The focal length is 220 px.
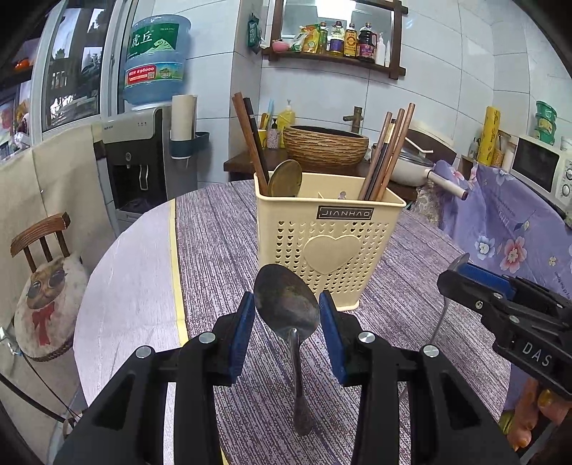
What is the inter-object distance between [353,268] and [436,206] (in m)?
0.760

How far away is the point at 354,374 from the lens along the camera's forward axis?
0.063m

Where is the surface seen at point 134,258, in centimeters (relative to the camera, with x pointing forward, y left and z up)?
(30.1, 25.3, -3.0)

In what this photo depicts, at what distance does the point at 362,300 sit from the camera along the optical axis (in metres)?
0.283

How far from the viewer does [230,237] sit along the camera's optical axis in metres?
0.380

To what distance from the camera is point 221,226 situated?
15.87 inches

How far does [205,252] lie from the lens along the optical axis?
1.112ft

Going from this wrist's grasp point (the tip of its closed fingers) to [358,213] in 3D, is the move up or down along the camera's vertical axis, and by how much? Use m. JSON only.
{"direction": "up", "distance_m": 0.058}

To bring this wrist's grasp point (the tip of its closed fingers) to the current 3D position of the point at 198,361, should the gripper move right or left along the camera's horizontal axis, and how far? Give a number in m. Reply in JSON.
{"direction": "left", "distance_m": 0.030}

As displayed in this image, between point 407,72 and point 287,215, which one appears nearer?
point 287,215

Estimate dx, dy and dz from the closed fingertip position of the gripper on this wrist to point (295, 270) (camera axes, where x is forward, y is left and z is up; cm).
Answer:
(8.2, -0.9, 0.6)

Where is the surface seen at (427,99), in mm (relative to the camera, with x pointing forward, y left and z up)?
(862, -799, 797)

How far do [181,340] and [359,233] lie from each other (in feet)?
0.719

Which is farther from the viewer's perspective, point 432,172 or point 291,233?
point 432,172

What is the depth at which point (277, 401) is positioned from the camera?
0.166m

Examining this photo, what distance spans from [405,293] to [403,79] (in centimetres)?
119.8

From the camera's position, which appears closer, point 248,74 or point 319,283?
point 319,283

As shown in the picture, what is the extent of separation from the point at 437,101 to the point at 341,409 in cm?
143.8

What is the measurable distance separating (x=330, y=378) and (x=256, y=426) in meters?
0.089

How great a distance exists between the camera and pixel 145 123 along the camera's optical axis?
536mm

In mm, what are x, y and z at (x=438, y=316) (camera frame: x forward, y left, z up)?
(258, -229, -114)

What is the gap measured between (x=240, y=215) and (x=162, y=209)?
191 millimetres

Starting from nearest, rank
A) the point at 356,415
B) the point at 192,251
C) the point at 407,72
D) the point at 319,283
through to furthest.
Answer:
the point at 356,415, the point at 319,283, the point at 192,251, the point at 407,72

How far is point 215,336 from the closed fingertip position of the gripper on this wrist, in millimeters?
60

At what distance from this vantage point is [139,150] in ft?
1.970

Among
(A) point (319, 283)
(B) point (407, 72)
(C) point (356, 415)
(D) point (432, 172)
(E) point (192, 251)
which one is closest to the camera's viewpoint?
(C) point (356, 415)

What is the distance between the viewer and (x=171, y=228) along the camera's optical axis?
1.247 ft
